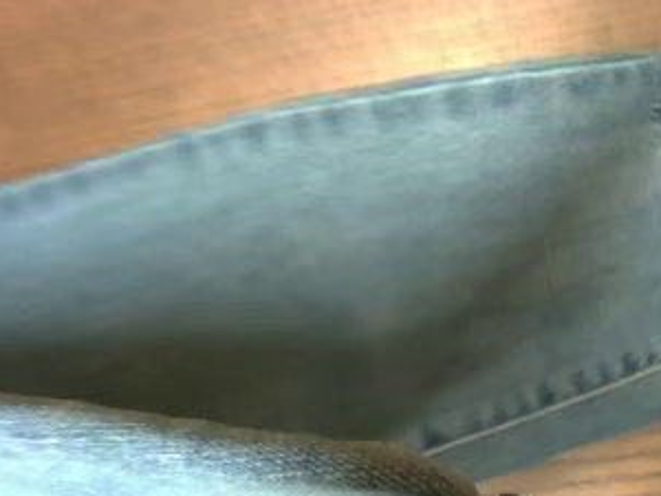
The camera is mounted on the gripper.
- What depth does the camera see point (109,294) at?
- It's 0.280 metres away.
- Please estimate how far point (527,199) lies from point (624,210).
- Roughly 0.033 metres in a straight line.
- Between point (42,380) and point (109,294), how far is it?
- My estimate is 0.045 metres.
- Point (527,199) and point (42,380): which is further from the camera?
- The farther one is point (42,380).
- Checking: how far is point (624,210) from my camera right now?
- It's 0.225 metres away.
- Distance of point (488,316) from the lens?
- It's about 0.245 metres away.
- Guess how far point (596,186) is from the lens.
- Approximately 0.227 metres.
